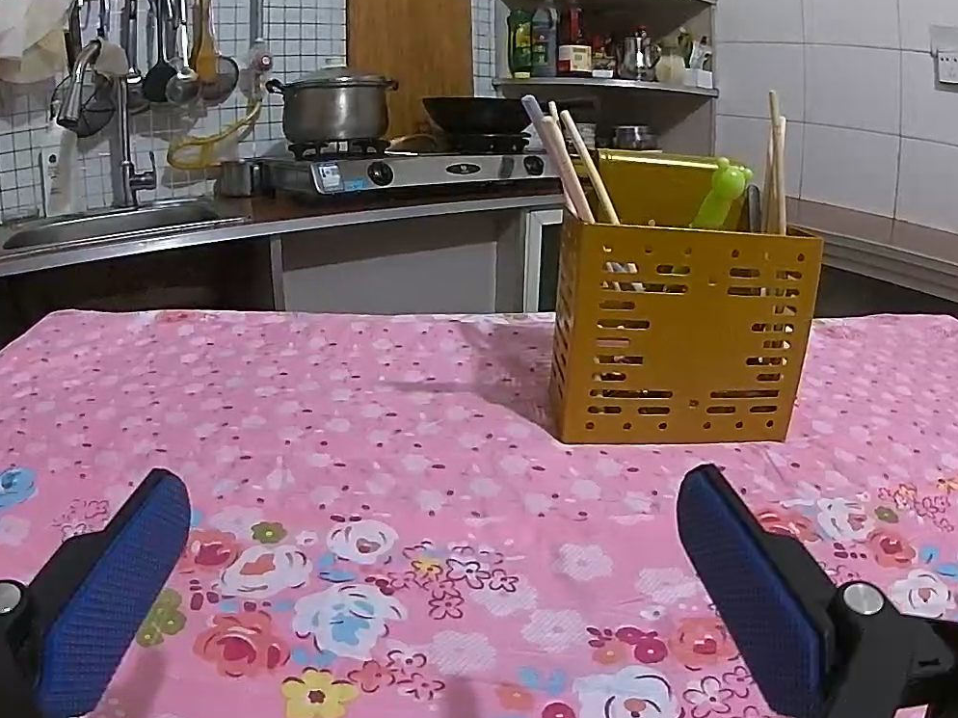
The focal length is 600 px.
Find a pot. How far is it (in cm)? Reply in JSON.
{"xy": [332, 104], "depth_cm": 124.0}
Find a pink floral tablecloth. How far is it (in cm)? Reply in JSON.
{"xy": [332, 425], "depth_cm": 35.2}
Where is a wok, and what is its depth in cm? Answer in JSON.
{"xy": [479, 112], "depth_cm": 146.4}
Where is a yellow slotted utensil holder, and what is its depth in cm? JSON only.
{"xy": [682, 333], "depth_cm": 31.5}
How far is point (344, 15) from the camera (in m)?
1.57
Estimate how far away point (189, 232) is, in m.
0.96
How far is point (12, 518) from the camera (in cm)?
23.4
